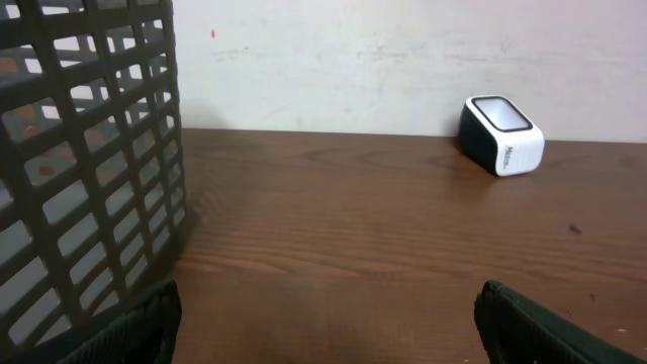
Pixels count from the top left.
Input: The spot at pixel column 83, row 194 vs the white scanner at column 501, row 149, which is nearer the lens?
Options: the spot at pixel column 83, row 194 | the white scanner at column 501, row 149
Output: the spot at pixel column 83, row 194
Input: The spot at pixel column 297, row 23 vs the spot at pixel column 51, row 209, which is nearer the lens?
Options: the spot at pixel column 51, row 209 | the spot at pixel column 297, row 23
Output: the spot at pixel column 51, row 209
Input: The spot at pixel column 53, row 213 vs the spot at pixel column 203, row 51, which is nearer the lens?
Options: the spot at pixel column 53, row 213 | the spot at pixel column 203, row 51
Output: the spot at pixel column 53, row 213
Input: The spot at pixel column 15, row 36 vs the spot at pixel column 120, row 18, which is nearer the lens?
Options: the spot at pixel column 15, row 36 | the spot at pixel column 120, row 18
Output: the spot at pixel column 15, row 36
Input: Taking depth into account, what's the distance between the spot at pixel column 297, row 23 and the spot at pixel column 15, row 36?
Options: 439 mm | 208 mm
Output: 439 mm
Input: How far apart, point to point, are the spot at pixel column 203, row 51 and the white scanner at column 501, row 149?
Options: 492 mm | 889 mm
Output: 492 mm
